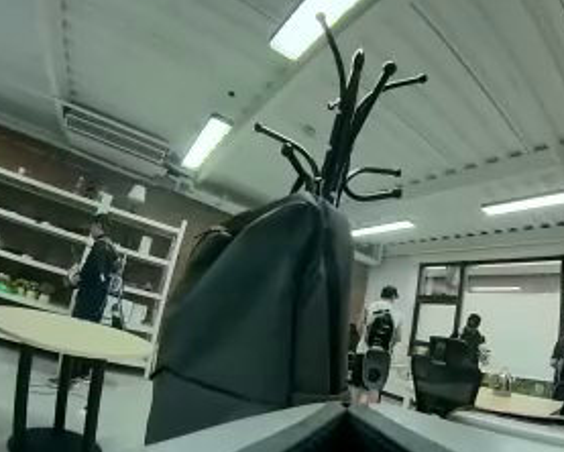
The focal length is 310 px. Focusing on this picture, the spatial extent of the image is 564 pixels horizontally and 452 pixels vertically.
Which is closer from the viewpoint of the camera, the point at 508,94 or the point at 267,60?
the point at 508,94

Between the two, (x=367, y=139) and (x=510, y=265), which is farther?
(x=510, y=265)

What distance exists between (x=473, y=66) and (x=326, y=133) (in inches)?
57.30

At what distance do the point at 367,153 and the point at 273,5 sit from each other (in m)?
1.697

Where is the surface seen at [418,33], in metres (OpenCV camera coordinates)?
(0.777, -1.196, 1.611)

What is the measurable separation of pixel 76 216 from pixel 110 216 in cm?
42.6

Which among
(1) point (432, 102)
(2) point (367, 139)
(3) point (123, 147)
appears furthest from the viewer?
(3) point (123, 147)

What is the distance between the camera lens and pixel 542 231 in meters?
3.148

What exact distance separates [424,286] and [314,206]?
4.522 metres

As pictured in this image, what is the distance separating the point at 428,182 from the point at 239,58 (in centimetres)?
223.9

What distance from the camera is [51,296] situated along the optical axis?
125.88 inches

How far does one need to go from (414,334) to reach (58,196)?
510.1 cm

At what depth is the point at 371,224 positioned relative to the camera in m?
4.186

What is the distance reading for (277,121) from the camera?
287.1 centimetres

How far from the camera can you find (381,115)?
241.9cm

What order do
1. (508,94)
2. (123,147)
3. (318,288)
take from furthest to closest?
(123,147) → (508,94) → (318,288)

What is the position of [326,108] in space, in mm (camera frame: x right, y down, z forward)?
(359, -1003, 2541)

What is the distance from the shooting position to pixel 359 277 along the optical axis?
4806mm

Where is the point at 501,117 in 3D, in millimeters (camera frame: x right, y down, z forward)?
(1639, -888, 1945)

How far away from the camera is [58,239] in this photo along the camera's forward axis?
3399 mm

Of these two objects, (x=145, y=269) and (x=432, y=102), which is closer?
(x=432, y=102)

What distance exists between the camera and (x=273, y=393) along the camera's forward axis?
281mm

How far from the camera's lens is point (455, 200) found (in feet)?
10.749
